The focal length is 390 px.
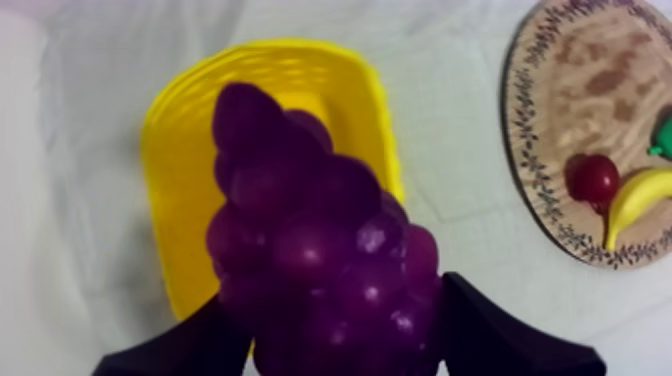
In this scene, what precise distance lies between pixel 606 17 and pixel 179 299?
0.520 meters

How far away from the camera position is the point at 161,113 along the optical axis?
26.9 centimetres

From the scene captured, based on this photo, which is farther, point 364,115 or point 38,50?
point 38,50

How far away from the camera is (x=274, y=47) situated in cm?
26.5

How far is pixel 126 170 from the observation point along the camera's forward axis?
1.289 ft

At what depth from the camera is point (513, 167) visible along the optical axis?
14.16 inches

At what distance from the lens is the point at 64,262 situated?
40.8 centimetres

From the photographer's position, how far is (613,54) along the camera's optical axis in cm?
33.5

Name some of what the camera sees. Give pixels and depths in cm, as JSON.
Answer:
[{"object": "basket", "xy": [180, 150], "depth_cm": 30.8}]

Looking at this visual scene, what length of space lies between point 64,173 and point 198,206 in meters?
0.232

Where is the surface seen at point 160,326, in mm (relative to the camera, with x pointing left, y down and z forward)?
(205, 158, 401)

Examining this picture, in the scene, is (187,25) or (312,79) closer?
(312,79)

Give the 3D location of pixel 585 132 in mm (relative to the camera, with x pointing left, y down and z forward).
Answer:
(-266, -63, 346)

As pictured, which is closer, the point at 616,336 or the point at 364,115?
the point at 364,115

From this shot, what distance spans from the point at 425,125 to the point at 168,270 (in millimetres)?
265

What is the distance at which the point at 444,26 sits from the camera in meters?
0.358

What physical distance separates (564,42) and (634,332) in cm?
35.6

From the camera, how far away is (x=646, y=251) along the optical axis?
33.6cm
